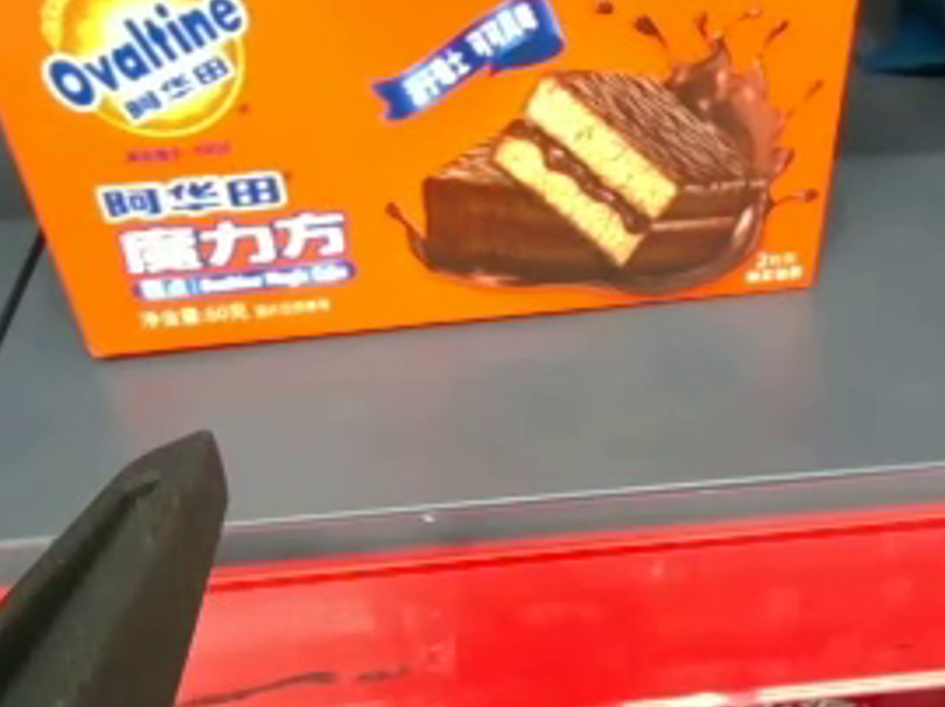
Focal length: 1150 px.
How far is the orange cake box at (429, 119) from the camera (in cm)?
28.0
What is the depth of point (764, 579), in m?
0.266
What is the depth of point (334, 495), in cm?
26.9
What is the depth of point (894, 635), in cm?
27.4
